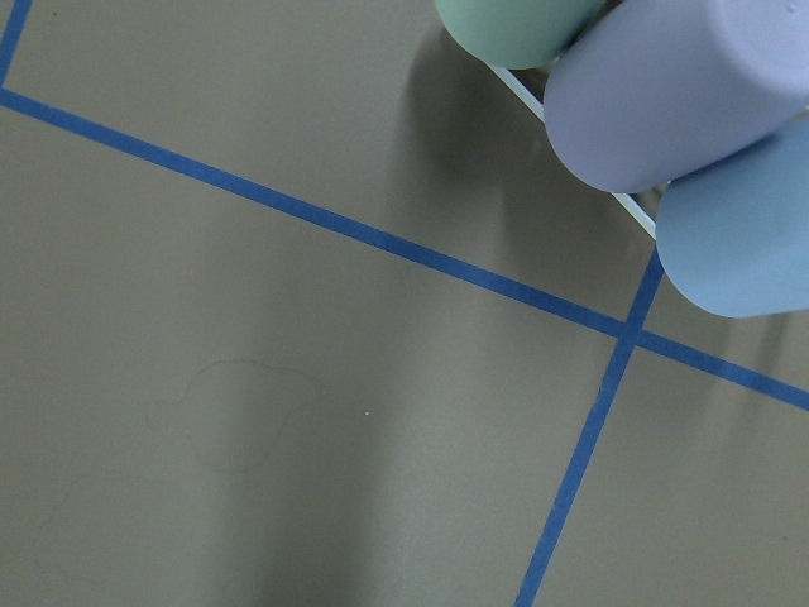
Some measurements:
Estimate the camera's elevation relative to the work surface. around 338 mm
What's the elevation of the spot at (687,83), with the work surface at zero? around 140 mm
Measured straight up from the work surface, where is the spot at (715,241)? around 98 mm
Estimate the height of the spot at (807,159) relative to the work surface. around 136 mm
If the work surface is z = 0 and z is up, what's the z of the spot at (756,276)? around 109 mm
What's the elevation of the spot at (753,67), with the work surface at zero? around 154 mm
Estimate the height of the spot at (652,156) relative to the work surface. around 102 mm
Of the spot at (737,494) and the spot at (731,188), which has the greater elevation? the spot at (731,188)
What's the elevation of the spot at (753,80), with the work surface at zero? around 152 mm
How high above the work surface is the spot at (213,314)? around 0 mm
